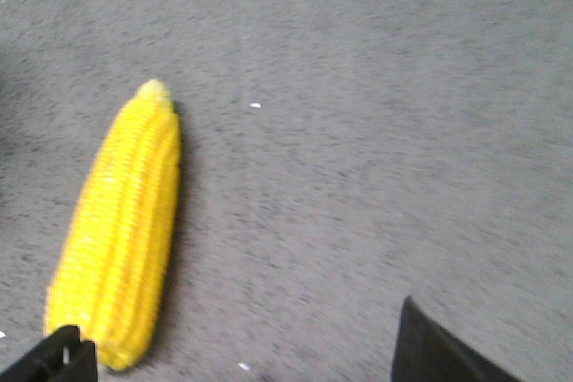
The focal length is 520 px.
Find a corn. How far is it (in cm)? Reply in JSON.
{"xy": [104, 290], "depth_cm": 23.3}
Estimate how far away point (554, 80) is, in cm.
36.6
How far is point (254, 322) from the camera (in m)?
0.271
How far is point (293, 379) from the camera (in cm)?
25.4
